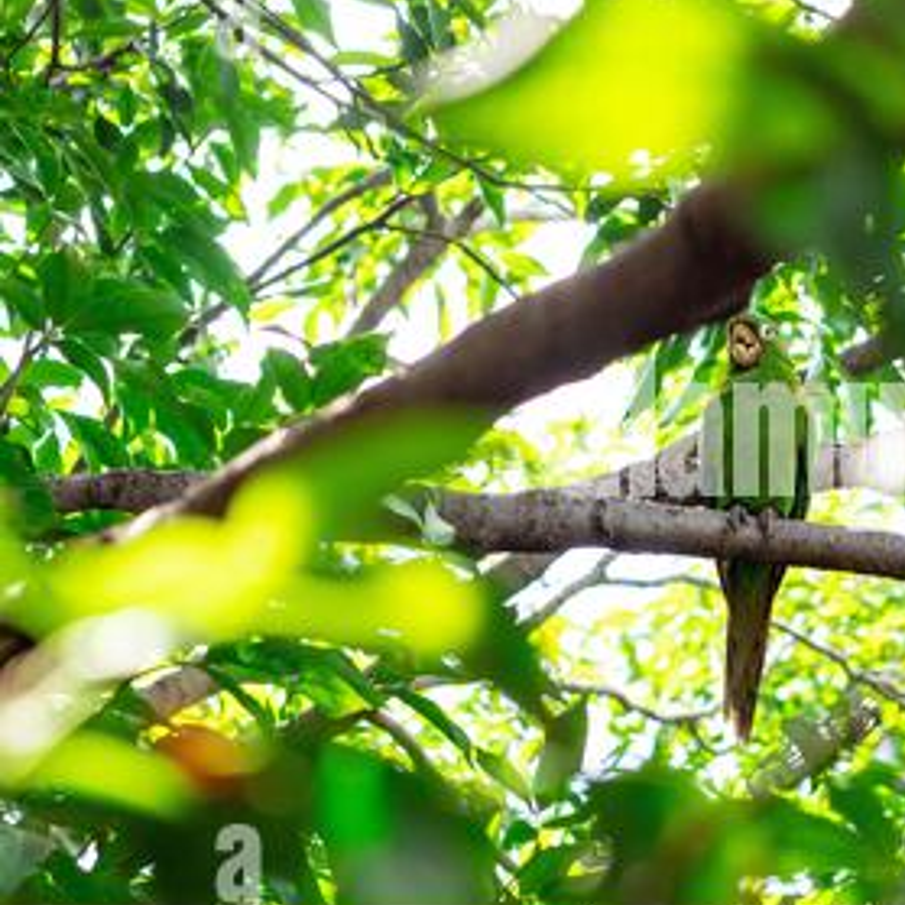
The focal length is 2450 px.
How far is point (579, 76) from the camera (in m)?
1.146
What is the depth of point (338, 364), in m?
1.764
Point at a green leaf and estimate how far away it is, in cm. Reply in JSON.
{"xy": [131, 309], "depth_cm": 187.2}
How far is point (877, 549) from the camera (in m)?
2.029
